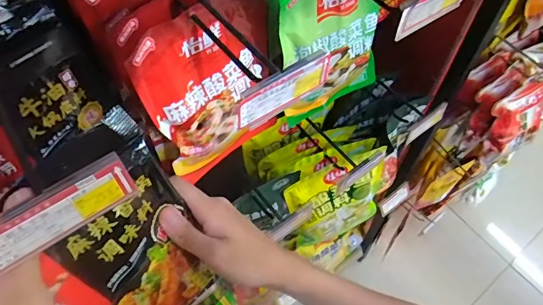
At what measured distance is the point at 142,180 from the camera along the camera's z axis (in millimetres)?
339

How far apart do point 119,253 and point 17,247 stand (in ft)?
0.28

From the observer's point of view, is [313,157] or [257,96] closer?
[257,96]

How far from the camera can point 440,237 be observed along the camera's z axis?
1561 millimetres

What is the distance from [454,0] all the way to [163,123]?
0.35 meters

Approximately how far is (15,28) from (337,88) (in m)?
0.43

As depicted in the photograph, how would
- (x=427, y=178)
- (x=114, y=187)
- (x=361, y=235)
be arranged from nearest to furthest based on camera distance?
(x=114, y=187) < (x=427, y=178) < (x=361, y=235)

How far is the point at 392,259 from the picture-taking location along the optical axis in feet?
5.00

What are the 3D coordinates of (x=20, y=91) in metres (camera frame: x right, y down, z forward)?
(-0.249, -0.061, 0.416)

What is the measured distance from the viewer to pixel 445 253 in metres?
1.57

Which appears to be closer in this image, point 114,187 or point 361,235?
point 114,187

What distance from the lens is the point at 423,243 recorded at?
5.070 feet

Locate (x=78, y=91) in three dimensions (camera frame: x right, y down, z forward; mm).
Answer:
(-215, -69, 462)

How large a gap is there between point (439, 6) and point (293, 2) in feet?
0.55

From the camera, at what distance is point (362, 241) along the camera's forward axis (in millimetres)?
1466

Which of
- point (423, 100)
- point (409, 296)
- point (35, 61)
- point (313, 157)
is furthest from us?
point (409, 296)

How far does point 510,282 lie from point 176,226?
1622mm

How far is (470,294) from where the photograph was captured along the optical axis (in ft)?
5.05

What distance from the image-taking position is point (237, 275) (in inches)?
14.58

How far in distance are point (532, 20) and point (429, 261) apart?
1.05 metres

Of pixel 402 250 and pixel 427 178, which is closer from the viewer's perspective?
pixel 427 178

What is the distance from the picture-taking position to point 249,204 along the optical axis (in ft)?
2.28

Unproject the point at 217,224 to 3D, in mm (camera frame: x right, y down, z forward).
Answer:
(-49, 65, 378)
